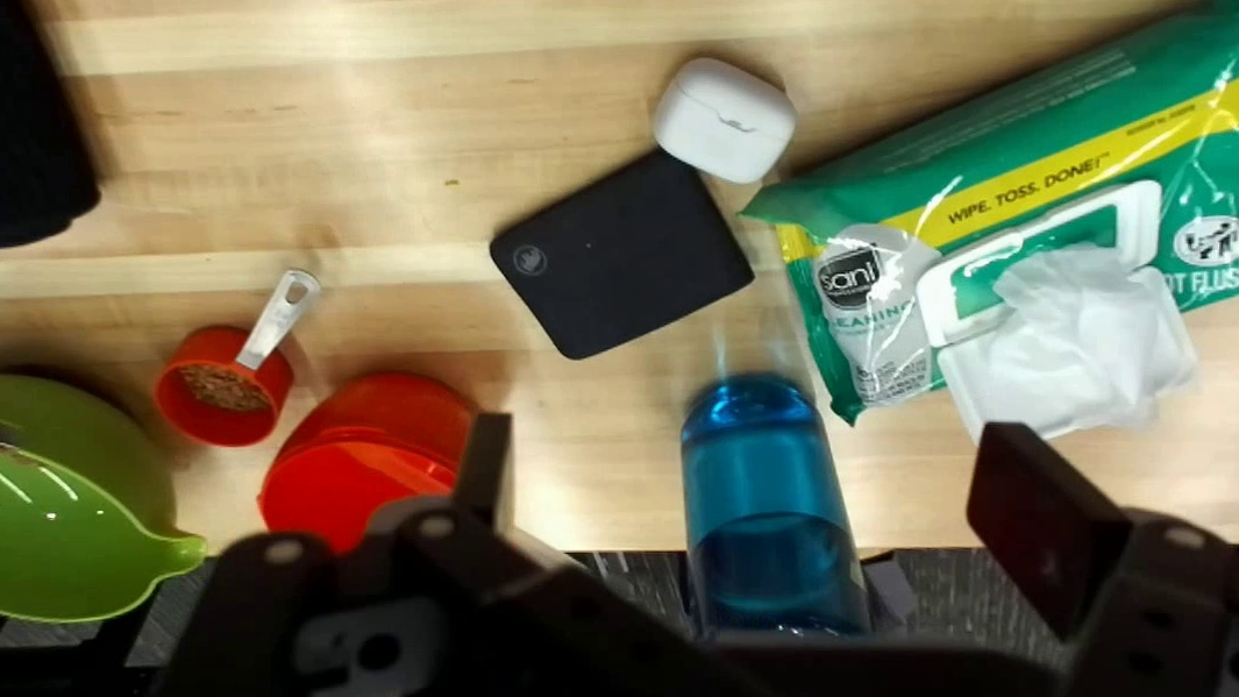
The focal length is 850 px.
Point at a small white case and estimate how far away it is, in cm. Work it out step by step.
Pixel: (727, 119)
Endpoints: (665, 92), (783, 151)
Size in the image = √((783 − 665)² + (151 − 92)²) = 132 px
Physical size ≈ 6.3 cm
Distance = focal length × physical size ÷ size in the image = 850 × 6.3 ÷ 132 = 40.6 cm
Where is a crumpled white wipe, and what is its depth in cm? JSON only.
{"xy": [1074, 322], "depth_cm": 39.6}
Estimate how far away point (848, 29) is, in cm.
39.1
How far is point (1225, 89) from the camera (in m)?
0.351
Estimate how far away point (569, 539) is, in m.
0.641
